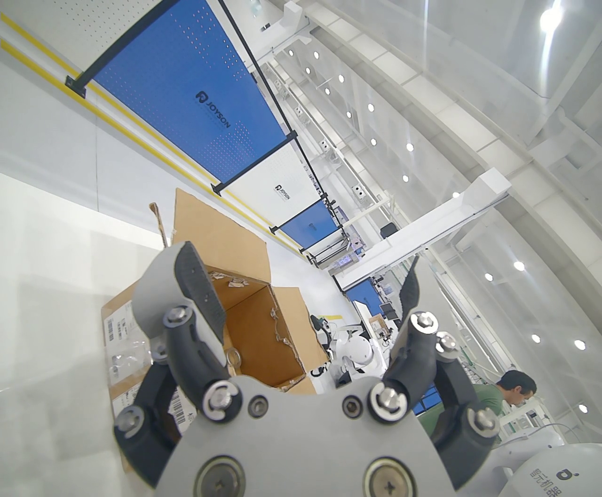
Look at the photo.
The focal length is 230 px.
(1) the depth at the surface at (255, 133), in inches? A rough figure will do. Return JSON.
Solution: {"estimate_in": 88}
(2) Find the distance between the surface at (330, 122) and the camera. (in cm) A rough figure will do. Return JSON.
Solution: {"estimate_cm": 691}
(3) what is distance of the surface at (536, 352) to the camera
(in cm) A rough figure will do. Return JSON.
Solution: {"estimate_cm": 510}
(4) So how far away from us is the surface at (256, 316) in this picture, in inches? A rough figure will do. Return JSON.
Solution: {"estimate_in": 22}
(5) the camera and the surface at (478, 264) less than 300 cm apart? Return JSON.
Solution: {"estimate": false}
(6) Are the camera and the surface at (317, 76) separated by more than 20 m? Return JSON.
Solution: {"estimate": false}
